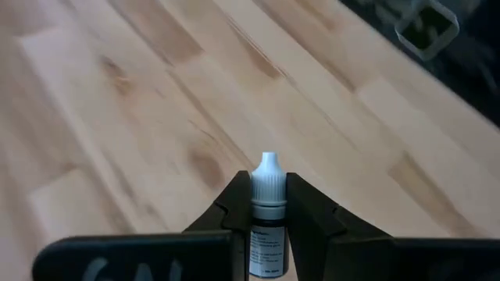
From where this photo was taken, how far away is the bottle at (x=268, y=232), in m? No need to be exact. 0.10 metres.
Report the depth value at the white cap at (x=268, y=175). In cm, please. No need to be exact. 10 centimetres.
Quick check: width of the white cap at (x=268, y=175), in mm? 14 millimetres.
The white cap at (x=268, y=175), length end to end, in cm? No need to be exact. 2 centimetres.
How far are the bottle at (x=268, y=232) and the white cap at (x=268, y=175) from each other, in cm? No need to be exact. 2 centimetres.
